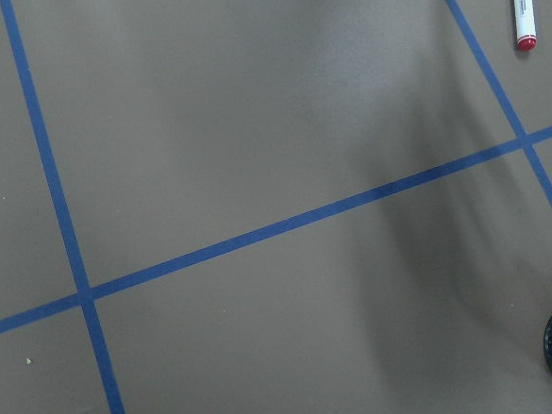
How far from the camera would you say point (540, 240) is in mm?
378

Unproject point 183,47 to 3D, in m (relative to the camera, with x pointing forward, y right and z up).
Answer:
(0.402, -0.084, 0.146)

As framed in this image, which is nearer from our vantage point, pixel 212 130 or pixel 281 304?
pixel 281 304

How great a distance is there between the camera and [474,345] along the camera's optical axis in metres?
0.36

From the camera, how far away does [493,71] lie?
0.41 metres

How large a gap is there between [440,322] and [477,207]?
10.6 cm

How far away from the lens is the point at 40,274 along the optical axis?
1.165 feet

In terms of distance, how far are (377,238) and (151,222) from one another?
192 millimetres

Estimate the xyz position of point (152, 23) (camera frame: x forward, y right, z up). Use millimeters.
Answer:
(406, -114, 170)

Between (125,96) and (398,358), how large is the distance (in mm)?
322

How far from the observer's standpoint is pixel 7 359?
341mm

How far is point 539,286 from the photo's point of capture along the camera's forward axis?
1.212ft

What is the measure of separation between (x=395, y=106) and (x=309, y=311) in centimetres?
20.0

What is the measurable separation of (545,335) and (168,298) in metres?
0.31

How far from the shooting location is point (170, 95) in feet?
1.28

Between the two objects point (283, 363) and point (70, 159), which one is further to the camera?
point (70, 159)

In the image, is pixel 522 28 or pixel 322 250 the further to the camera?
pixel 522 28

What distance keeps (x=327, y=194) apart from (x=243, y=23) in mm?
181

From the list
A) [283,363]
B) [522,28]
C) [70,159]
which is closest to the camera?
[283,363]

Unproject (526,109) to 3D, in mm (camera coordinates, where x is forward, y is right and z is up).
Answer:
(404, 233, 90)

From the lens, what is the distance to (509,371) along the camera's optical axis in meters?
0.35

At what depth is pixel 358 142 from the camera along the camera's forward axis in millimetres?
390

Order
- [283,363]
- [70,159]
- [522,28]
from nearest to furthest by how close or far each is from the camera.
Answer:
1. [283,363]
2. [70,159]
3. [522,28]
